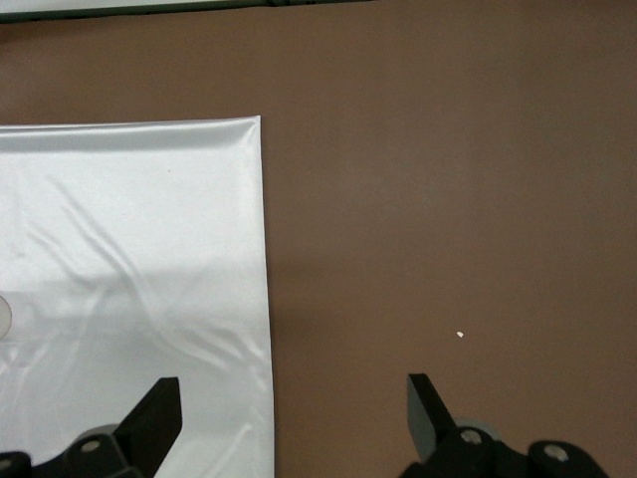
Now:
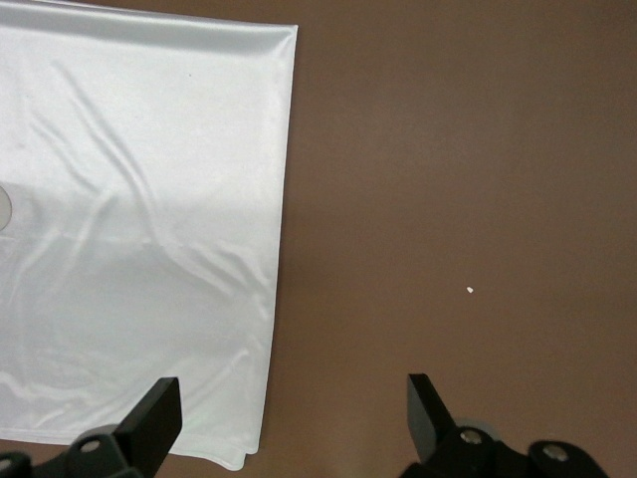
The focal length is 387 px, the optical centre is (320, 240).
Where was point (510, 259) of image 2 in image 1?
[492, 299]
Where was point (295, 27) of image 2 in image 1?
[257, 117]
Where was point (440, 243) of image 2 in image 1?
[422, 293]
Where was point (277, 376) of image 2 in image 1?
[283, 448]
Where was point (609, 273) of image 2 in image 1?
[592, 299]
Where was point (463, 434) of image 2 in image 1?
on the gripper
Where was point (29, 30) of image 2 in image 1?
[25, 153]
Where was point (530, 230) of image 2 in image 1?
[507, 268]
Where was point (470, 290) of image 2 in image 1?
[460, 334]
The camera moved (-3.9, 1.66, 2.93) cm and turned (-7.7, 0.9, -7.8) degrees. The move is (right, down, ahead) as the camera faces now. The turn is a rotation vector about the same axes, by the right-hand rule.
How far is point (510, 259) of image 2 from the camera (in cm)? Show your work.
Match in image 1: (492, 299)
Lens distortion: small
Corrected for the turn = (492, 299) rotated by (7.7, -0.9, 7.8) degrees = (476, 268)
Shift in x = 476 - 510 = -34 px
Pixels from centre = 476 - 320 = 156 px
Depth = (focal length * move right - pixels from centre * move ahead) / shift = (387 * (-3.9) - 156 * 2.93) / (-34) = (-1509.3 - 457.08) / (-34) = -1966.38 / (-34) = 57.8 cm
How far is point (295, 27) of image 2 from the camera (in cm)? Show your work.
Match in image 1: (257, 117)
Lens distortion: small
Corrected for the turn = (257, 117) rotated by (7.7, -0.9, 7.8) degrees = (269, 48)
Shift in x = 269 - 295 = -26 px
Pixels from centre = 269 - 320 = -51 px
Depth = (focal length * move right - pixels from centre * move ahead) / shift = (387 * (-3.9) - (-51) * 2.93) / (-26) = (-1509.3 - (-149.43)) / (-26) = -1359.87 / (-26) = 52.3 cm
